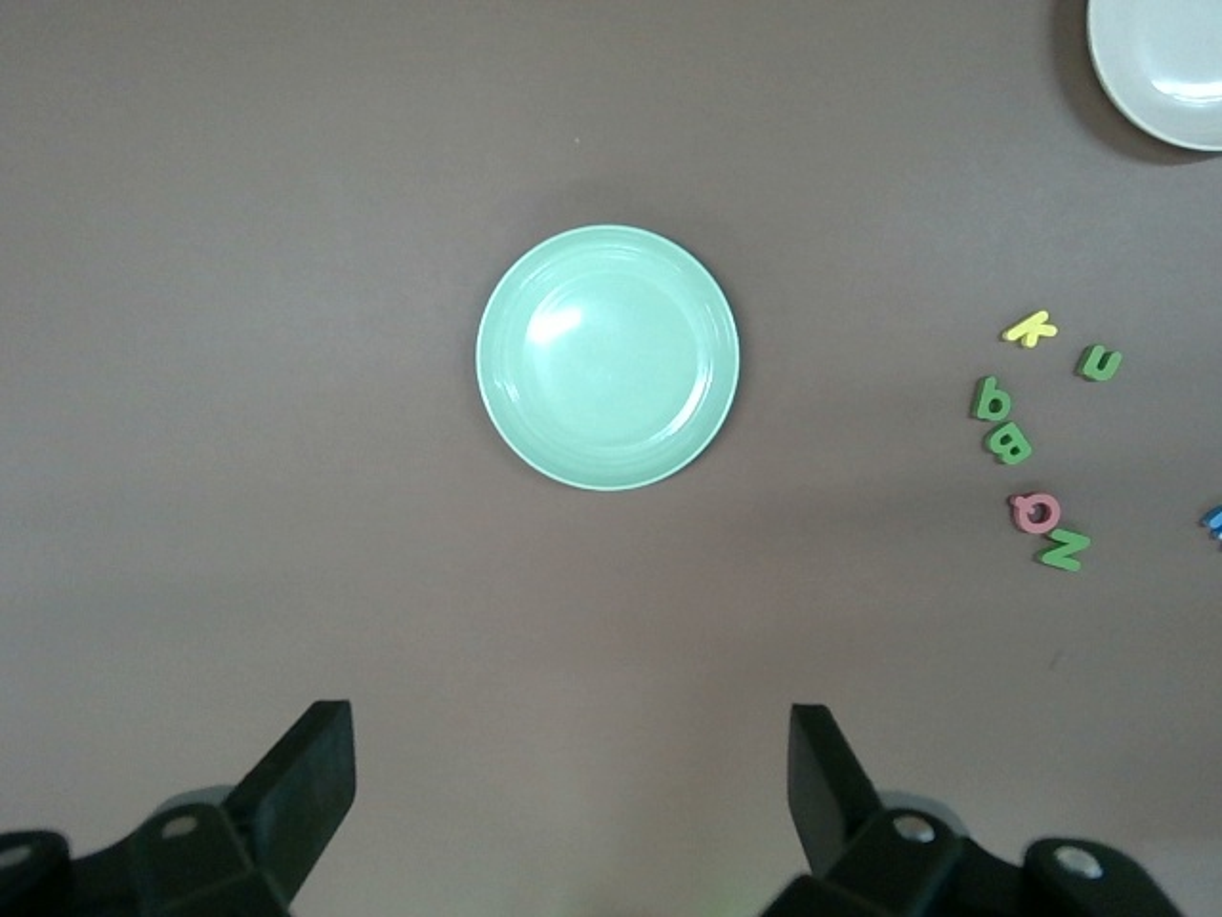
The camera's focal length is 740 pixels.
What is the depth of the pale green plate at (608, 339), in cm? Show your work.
Actual size ≈ 19.9 cm
Opposite edges: (608, 226), (608, 490)
Size in the image = 490 - 226 = 264 px
Depth = focal length * actual size / size in the image = 740 * 19.9 / 264 = 55.8 cm
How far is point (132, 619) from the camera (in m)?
0.643
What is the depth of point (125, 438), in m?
0.615
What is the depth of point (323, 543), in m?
0.623
